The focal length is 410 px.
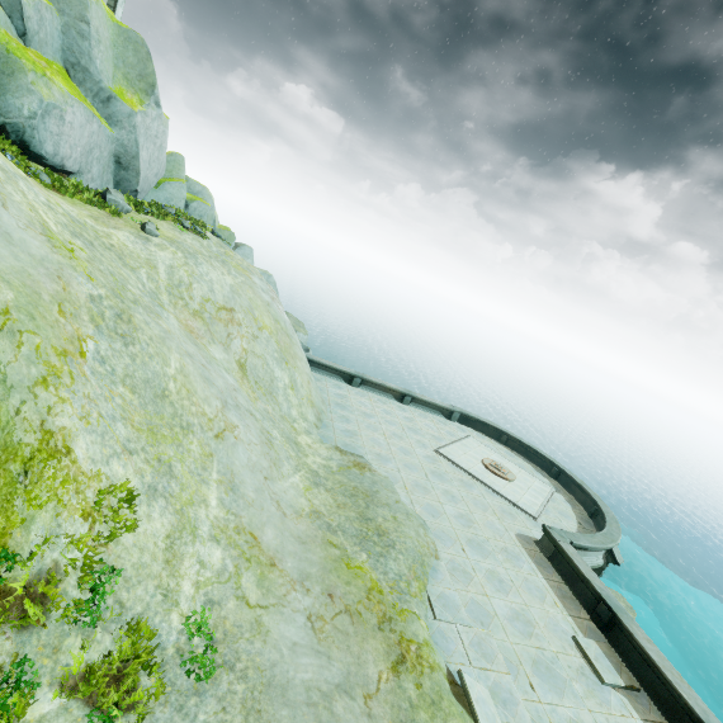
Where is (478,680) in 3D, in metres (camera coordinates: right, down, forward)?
(2.73, 7.43, 9.57)

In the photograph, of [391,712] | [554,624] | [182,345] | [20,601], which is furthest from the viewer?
[554,624]

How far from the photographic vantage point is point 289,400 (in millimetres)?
17618

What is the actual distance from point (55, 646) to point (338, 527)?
281 inches

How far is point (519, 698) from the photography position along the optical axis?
958cm

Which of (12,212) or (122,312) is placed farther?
(122,312)

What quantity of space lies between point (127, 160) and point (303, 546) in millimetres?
17940

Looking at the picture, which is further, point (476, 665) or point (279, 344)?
point (279, 344)

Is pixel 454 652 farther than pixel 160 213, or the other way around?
pixel 160 213

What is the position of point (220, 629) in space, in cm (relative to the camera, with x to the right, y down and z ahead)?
(-261, 494, 749)

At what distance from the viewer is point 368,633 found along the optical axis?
891 centimetres

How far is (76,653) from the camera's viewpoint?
5.96 meters

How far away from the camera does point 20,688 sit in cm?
533

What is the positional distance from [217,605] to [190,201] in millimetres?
21797

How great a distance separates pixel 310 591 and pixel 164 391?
5.77m

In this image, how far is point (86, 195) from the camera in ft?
47.6

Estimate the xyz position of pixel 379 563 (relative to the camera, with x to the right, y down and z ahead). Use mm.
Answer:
(495, 5513, 11122)

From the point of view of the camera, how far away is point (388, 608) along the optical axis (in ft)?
32.3

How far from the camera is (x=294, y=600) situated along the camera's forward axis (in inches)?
349

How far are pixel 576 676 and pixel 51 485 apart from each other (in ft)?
44.0

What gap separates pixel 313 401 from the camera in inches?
765

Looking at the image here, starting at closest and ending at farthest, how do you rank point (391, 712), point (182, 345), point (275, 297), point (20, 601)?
point (20, 601), point (391, 712), point (182, 345), point (275, 297)

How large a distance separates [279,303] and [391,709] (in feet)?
58.6
